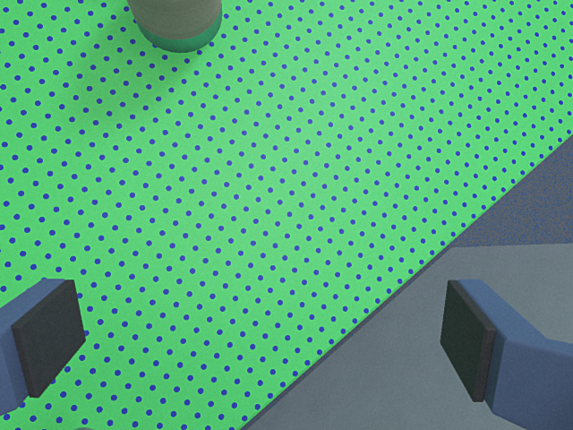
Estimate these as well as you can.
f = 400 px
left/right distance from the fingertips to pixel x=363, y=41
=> right by 2.0 inches
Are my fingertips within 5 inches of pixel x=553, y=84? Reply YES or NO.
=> NO
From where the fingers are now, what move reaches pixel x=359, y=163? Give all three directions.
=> right by 1.9 inches; up by 0.5 inches; forward by 5.8 inches
